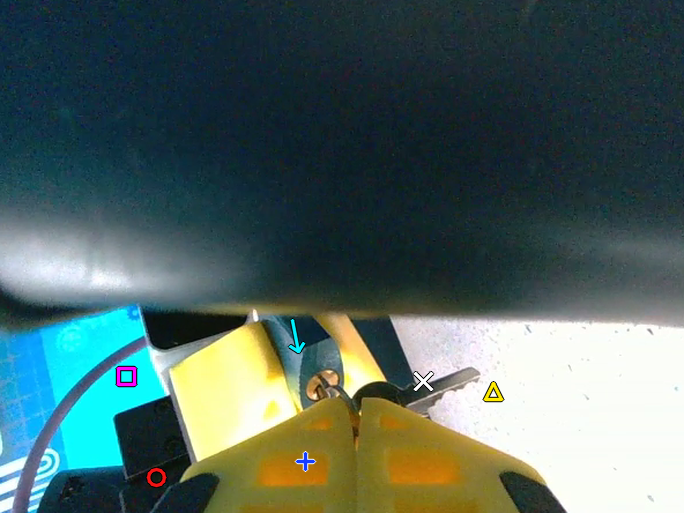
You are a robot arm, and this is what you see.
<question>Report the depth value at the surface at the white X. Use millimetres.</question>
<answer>639mm</answer>
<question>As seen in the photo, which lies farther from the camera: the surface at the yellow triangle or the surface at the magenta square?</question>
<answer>the surface at the magenta square</answer>
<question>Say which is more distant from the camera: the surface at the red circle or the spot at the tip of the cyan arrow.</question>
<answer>the surface at the red circle</answer>
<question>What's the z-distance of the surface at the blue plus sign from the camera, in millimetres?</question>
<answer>70mm</answer>
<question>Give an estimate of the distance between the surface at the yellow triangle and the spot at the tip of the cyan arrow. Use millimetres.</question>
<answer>238mm</answer>
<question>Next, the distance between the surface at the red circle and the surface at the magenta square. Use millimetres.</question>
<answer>743mm</answer>
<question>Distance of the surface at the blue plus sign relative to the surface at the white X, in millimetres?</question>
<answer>599mm</answer>
